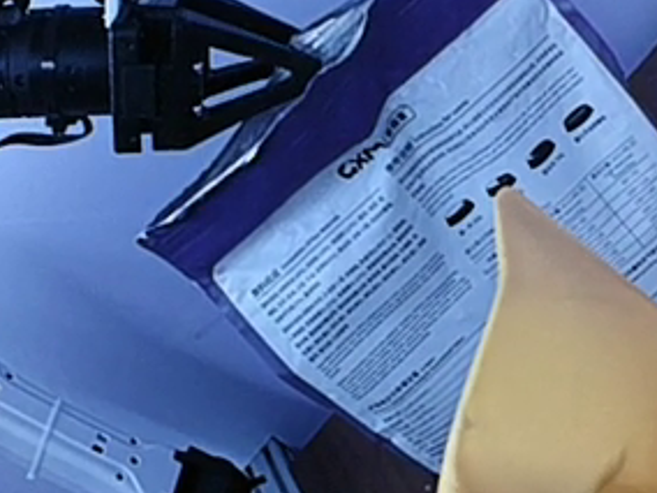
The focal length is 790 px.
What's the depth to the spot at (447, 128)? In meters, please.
0.396m

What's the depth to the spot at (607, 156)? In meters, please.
0.396m

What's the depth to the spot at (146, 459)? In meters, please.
0.584m

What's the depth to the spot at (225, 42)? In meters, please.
0.361m

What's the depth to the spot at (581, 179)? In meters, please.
0.400m

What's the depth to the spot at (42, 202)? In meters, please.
0.736m

